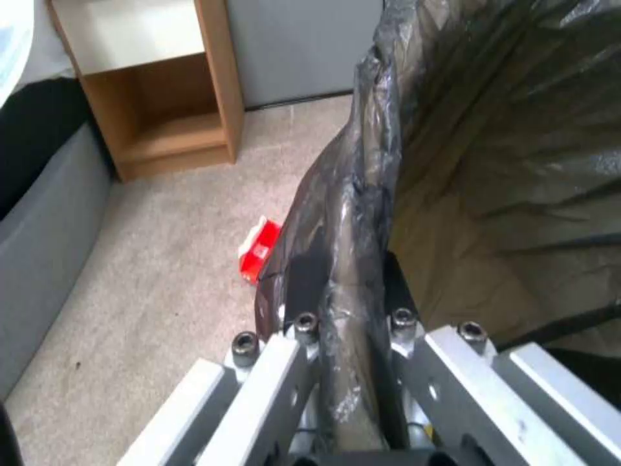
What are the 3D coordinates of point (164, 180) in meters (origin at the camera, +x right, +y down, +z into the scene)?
(-0.471, -0.129, 1.028)

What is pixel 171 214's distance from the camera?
911 millimetres

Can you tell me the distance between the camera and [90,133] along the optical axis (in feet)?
3.02

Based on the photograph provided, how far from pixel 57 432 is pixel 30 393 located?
109 mm

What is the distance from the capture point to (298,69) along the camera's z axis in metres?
1.24

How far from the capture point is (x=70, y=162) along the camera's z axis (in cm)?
81.7

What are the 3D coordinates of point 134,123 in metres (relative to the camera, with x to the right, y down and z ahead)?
(-0.616, -0.289, 1.107)

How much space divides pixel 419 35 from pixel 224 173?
37.11 inches

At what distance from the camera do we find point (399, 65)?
0.13 meters

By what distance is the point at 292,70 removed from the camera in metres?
1.24

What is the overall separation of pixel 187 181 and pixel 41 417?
587 millimetres

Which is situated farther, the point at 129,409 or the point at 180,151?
the point at 180,151

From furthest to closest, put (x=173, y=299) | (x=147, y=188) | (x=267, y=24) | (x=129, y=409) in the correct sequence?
(x=267, y=24)
(x=147, y=188)
(x=173, y=299)
(x=129, y=409)

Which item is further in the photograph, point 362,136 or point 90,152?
point 90,152

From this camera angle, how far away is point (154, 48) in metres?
0.86

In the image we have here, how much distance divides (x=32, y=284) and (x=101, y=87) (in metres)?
0.50

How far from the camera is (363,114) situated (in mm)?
131

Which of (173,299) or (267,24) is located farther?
(267,24)

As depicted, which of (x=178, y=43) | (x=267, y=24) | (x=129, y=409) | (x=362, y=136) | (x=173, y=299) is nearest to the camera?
(x=362, y=136)

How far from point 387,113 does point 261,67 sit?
1.20 metres

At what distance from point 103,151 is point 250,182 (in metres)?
0.47

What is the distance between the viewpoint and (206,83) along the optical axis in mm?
1210

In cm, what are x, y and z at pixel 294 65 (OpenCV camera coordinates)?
(-6.1, -48.8, 122.8)
